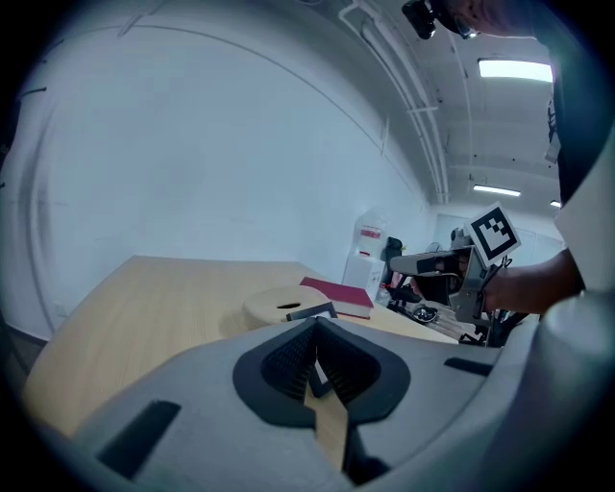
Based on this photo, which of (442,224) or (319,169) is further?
(442,224)

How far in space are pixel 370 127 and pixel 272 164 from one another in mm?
1368

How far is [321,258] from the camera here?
1.264 metres

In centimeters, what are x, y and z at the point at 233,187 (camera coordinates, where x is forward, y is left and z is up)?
(72.0, 43.6, 33.2)

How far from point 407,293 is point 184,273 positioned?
2.267 metres

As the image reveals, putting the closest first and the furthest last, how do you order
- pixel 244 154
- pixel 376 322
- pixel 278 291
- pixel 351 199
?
1. pixel 278 291
2. pixel 376 322
3. pixel 244 154
4. pixel 351 199

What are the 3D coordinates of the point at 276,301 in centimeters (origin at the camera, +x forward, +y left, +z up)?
(33.4, 8.7, -13.1)

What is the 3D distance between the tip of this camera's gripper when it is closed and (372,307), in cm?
42.8

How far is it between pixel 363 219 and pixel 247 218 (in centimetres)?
110.1

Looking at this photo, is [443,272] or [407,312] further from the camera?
[407,312]

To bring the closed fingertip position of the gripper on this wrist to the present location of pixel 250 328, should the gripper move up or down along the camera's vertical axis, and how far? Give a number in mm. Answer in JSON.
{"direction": "down", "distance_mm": 109}

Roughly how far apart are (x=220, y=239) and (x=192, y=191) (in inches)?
11.68

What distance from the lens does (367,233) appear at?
1.386 m

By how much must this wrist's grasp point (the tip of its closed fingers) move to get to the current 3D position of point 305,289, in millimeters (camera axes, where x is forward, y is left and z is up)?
(294, 29, -67)

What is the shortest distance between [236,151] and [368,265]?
1.348 meters

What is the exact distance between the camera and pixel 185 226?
1.990 ft

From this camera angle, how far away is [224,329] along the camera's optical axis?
0.966ft

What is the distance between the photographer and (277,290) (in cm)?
37.3

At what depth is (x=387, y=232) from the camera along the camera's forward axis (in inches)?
79.65

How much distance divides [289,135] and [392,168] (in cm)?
167.6

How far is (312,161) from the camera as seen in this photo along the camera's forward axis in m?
0.996

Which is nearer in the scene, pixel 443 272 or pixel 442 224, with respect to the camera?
pixel 443 272

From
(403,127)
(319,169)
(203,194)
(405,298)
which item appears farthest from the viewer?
(403,127)

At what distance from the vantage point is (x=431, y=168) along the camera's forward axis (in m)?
2.258

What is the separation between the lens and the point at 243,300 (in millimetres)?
443

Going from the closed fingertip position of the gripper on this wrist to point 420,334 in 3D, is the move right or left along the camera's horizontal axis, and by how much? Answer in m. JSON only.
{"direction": "right", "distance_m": 0.364}

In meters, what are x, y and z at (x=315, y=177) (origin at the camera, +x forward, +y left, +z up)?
(1.045, -0.025, 0.536)
